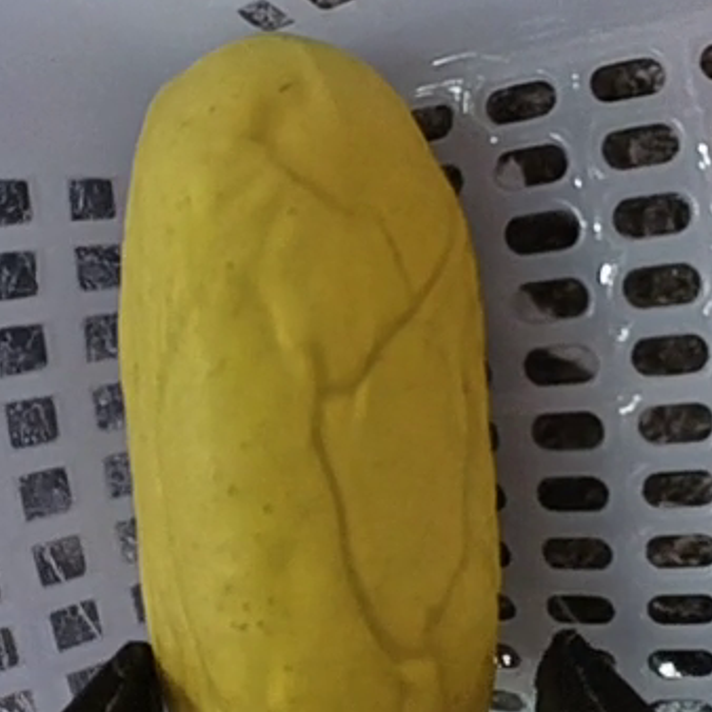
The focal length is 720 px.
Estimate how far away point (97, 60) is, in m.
0.094
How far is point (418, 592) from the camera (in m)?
0.074
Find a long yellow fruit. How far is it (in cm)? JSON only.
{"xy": [304, 329], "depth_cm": 7.0}
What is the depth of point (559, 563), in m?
0.101
